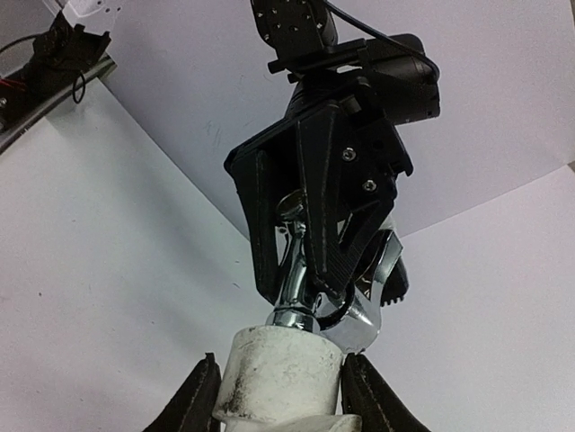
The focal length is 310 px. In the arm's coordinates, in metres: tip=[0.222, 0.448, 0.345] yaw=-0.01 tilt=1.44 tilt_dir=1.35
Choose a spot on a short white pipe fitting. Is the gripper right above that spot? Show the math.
Short white pipe fitting: pixel (282, 370)
Where the gripper would land: (16, 390)
Error right in the picture: about -0.017 m, after correcting for the viewing angle (in raw pixels, the point is right of the landing spot)
Error up in the picture: about -0.007 m, after correcting for the viewing angle (in raw pixels, the point is above the landing spot)
Picture right, in the arm's axes = (cos(yaw), sin(yaw)) = (cos(-0.01), sin(-0.01)) = (1.000, -0.010)
Picture up, in the arm's axes = (-sin(yaw), cos(yaw)) = (0.010, 1.000)
Move = error right * picture right + error up * picture up = -0.017 * (1.000, -0.010) + (-0.007) * (0.010, 1.000) = (-0.017, -0.007) m
New position = tip + move = (0.222, 0.448) + (-0.017, -0.007) = (0.205, 0.441) m
Length of the move = sqrt((-0.017)^2 + (-0.007)^2) = 0.018 m
Lined up (within 0.02 m)? 0.018 < 0.02, so yes
